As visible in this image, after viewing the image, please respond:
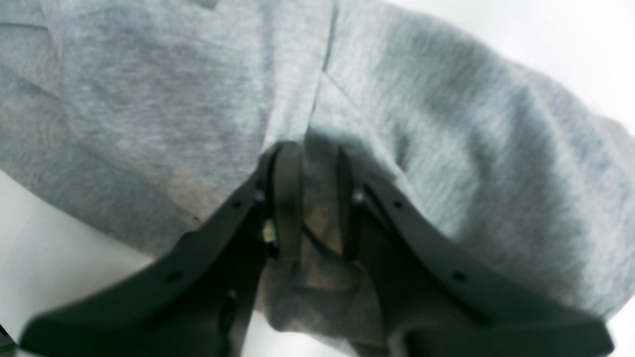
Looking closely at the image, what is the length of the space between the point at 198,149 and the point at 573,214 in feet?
0.48

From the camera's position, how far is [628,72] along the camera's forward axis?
0.417 ft

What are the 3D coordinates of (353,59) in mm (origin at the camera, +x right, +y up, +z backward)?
(15, 51, -117)

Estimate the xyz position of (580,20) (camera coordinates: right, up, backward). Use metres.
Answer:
(0.127, 0.077, -0.129)

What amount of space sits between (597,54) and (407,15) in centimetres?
9.8

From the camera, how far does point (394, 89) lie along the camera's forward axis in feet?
0.38

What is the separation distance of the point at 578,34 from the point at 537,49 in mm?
21

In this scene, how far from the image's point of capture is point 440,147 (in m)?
0.11

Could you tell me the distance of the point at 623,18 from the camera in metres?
0.13

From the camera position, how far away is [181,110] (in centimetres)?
11.1

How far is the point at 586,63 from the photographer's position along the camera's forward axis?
0.13m

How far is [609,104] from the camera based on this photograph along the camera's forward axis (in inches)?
4.99

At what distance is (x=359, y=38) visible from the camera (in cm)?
11.9

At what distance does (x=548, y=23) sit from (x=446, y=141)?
86mm

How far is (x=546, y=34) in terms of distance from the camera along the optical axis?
0.431ft

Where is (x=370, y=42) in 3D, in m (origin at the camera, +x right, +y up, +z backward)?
(0.023, 0.059, -0.119)

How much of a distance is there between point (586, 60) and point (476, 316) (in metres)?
0.15
